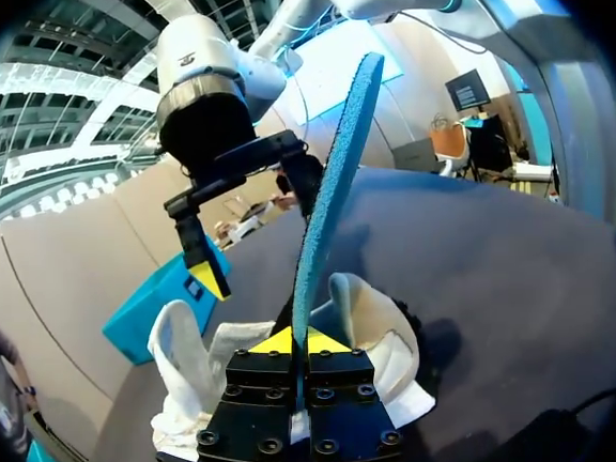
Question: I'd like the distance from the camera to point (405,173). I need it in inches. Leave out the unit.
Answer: 24.3

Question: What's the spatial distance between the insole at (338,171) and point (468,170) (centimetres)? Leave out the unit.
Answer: 221.5

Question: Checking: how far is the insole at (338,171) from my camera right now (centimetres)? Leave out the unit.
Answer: 7.6

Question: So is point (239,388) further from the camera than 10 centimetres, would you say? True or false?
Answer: False

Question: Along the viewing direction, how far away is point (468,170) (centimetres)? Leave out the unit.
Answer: 164.3

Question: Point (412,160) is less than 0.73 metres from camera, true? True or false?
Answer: False

